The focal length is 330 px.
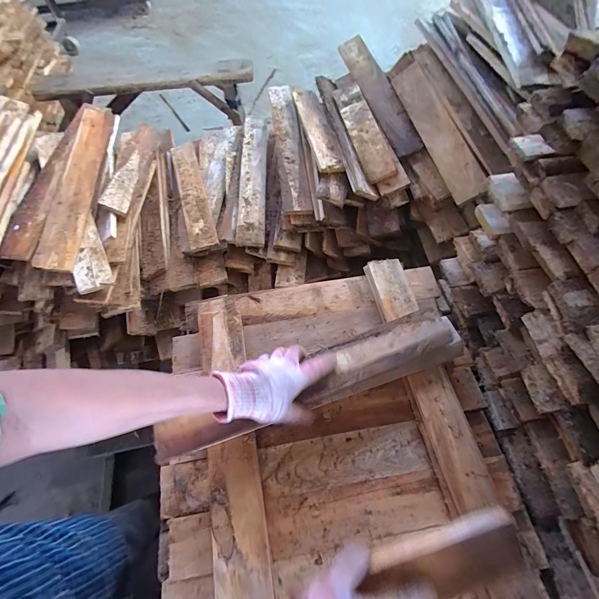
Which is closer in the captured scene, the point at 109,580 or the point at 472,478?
the point at 472,478

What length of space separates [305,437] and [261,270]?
49.2 cm

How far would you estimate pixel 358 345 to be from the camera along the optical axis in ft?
1.75

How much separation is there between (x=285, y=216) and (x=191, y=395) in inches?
22.52

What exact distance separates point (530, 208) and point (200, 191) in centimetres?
79.5

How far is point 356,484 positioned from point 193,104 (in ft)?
7.70

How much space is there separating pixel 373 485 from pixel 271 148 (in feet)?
2.88

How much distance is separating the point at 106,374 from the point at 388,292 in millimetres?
459

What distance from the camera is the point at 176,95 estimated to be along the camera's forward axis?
2101 millimetres

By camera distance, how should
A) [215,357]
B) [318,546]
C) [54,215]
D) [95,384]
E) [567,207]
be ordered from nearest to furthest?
1. [95,384]
2. [567,207]
3. [318,546]
4. [215,357]
5. [54,215]

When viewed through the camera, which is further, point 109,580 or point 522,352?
point 109,580

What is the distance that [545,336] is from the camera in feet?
1.42

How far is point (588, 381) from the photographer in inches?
15.32

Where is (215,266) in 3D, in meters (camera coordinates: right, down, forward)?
(-0.221, -0.086, 0.872)

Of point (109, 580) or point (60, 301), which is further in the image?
point (60, 301)

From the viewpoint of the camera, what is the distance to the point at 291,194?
83.8 cm

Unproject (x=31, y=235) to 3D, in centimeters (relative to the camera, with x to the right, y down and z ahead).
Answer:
(-60.2, -14.5, 74.6)

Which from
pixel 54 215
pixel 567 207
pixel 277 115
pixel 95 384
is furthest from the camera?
pixel 277 115

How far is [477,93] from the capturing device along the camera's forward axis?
2.312 ft

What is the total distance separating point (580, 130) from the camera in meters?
0.35

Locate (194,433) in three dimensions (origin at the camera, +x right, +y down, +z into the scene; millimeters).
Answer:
(-149, 191, 472)

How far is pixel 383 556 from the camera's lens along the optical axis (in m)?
0.36

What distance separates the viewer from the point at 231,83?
58.15 inches
